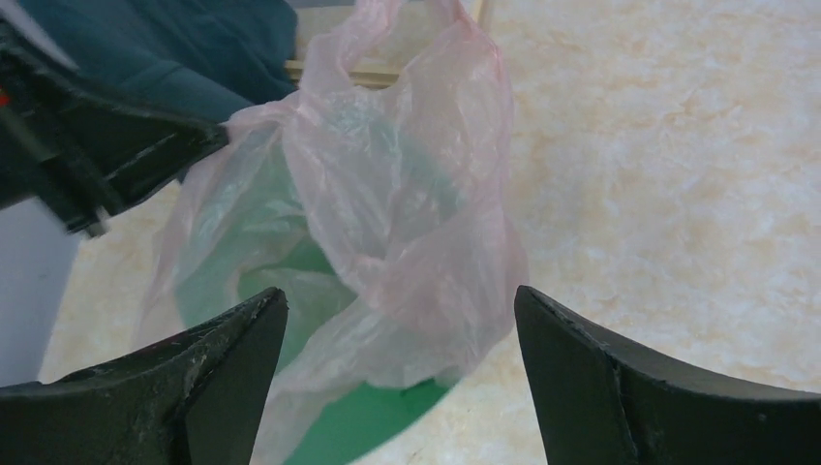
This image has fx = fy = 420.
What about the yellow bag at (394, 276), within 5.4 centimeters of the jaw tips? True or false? I can't tell, because I don't see any yellow bag.
